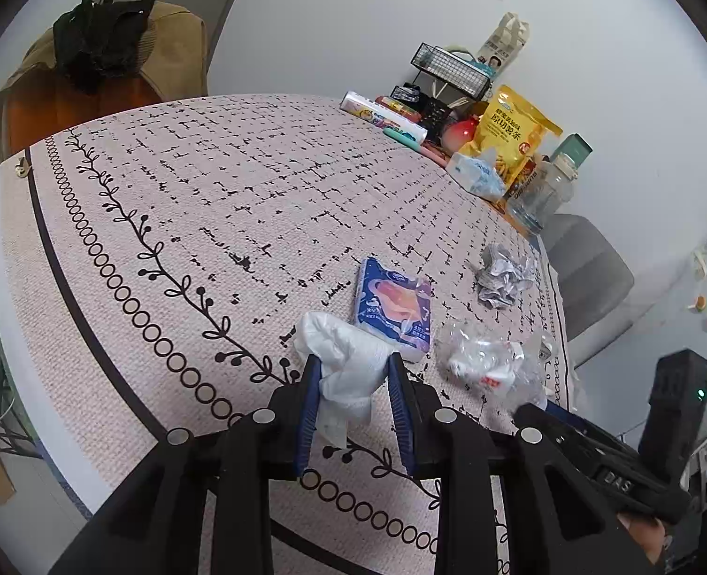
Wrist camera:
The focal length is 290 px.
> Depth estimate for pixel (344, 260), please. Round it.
~23 centimetres
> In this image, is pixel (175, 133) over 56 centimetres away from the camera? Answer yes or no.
No
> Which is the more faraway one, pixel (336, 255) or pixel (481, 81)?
Pixel (481, 81)
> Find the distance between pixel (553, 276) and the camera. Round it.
~53 centimetres
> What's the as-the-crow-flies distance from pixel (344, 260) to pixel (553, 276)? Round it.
~54 centimetres
